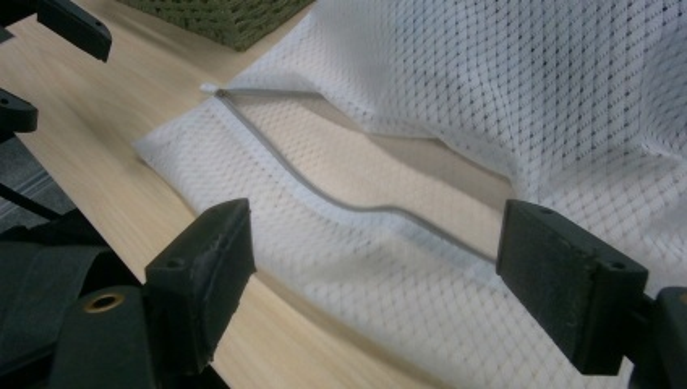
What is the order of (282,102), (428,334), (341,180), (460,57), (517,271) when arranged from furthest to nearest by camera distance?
(282,102), (341,180), (460,57), (428,334), (517,271)

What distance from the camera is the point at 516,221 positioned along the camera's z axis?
92 mm

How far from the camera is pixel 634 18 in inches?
6.23

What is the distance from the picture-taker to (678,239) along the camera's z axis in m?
0.172

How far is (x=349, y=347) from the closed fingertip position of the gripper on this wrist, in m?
0.090

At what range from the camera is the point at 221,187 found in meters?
0.234

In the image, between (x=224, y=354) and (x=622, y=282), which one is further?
(x=224, y=354)

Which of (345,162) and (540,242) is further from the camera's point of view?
(345,162)

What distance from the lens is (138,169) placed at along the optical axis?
0.261m

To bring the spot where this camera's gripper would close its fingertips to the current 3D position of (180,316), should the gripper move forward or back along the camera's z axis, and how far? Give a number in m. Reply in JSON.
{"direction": "back", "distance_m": 0.048}

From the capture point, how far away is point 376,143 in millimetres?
240

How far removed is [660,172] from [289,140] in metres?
0.211

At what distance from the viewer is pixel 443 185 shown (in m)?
0.214

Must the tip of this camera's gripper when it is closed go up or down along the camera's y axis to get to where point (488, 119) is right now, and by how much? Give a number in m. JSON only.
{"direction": "up", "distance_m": 0.050}

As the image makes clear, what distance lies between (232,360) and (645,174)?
0.733 feet

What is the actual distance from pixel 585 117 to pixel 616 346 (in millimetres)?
143

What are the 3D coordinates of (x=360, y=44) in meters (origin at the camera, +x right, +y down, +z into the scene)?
(0.013, -0.108, 0.252)

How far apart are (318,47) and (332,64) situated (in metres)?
0.027

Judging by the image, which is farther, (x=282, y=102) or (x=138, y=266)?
(x=282, y=102)

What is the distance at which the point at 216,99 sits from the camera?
275 mm

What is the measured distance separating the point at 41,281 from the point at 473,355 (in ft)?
0.808

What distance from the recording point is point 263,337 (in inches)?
7.12

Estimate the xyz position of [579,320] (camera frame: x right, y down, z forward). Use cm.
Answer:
(4.8, 2.5, 7.0)

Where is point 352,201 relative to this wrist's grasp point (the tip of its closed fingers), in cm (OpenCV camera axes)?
(-0.3, -0.4, 10.4)

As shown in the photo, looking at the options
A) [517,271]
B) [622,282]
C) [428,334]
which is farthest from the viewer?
[428,334]

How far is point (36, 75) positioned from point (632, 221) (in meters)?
0.500

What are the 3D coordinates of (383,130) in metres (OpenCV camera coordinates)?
(0.028, -0.044, 0.238)
